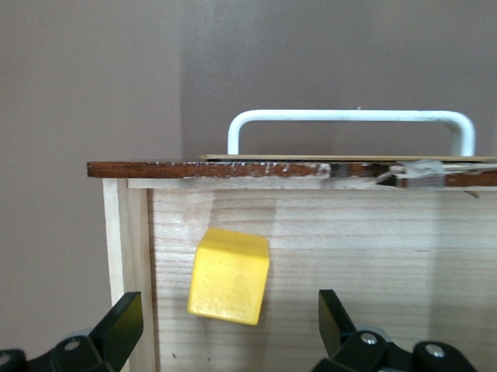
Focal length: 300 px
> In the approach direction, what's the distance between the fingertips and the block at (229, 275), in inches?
1.4 in
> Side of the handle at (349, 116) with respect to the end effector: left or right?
right
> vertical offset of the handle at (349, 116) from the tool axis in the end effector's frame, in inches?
up: 4.0 in
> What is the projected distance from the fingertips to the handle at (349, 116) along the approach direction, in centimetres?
4.4 cm
